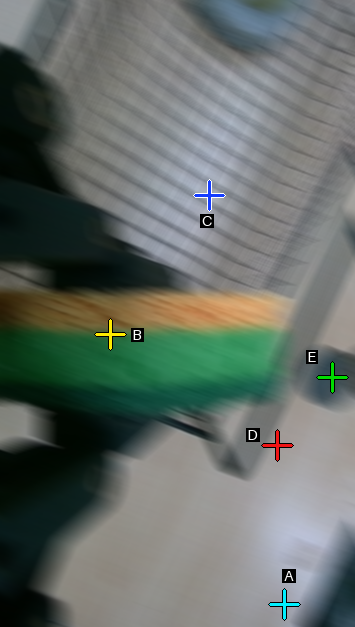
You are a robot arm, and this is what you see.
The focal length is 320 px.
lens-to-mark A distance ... 273 mm
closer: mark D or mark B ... mark B
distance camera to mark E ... 269 mm
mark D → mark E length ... 73 mm
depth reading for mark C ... 224 mm
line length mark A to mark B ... 336 mm
